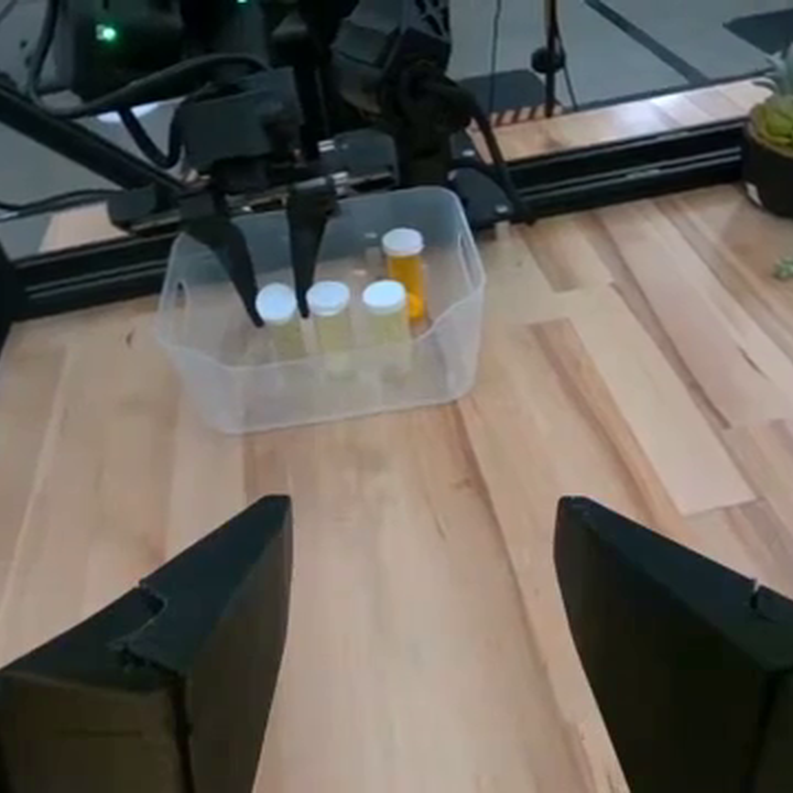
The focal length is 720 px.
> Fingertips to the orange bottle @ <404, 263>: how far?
approx. 38.6 cm
